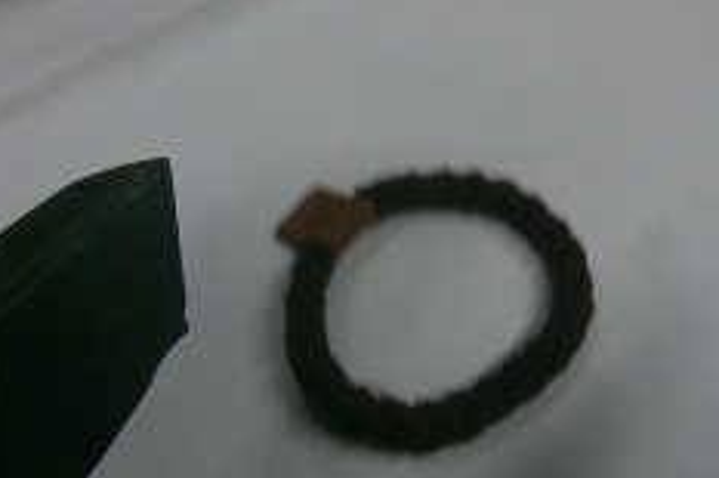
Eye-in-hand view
need width of the small brown tag at (328, 217)
(Unit: metres) Digits only. Answer: 0.016
